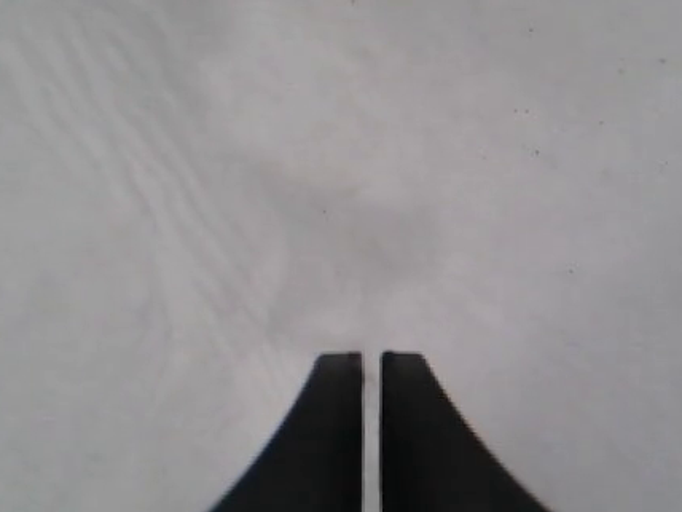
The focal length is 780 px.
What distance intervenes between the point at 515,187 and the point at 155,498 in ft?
0.542

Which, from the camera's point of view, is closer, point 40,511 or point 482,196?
point 40,511

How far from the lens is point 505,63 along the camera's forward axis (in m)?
0.304

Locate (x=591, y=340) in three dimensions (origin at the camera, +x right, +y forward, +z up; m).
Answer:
(0.092, 0.289, -0.031)

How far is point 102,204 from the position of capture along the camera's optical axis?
0.271 m

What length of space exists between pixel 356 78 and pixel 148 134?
0.258ft

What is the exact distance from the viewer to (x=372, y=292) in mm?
279

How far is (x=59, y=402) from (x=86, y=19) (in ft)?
0.436

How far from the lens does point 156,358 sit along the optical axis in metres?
0.265

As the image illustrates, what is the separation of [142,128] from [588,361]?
7.10 inches

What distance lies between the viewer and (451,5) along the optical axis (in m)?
0.305

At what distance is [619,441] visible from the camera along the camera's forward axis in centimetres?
28.4

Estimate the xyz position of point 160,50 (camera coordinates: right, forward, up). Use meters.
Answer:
(-0.065, 0.283, 0.075)

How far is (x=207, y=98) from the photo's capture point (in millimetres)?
283

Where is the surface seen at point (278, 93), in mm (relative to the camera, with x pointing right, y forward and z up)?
(-23, 287, 60)

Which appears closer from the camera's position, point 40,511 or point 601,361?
point 40,511

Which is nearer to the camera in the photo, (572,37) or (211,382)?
(211,382)

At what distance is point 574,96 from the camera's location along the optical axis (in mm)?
306

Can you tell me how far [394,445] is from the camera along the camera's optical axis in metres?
0.096

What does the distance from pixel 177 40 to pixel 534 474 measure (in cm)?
19.9

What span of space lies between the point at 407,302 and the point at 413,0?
0.119m
